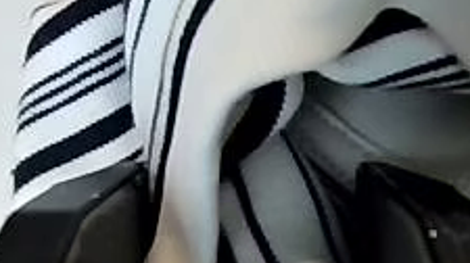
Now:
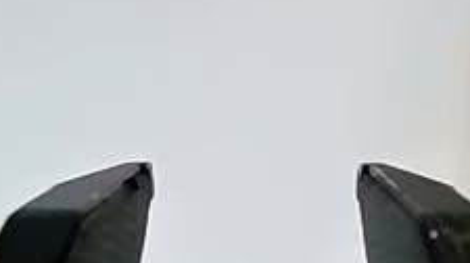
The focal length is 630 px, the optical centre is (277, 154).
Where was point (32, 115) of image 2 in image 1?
out of view
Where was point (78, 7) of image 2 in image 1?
out of view
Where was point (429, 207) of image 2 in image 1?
on the gripper
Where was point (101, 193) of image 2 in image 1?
on the gripper
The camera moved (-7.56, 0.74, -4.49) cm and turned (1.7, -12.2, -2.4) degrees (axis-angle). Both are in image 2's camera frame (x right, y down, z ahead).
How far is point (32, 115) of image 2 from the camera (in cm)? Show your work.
Same point in image 1: out of view, so can't triangulate
Depth by eye ≈ 21.3 cm
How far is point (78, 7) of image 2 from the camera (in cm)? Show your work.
Same point in image 1: out of view, so can't triangulate
Depth by eye ≈ 24.1 cm
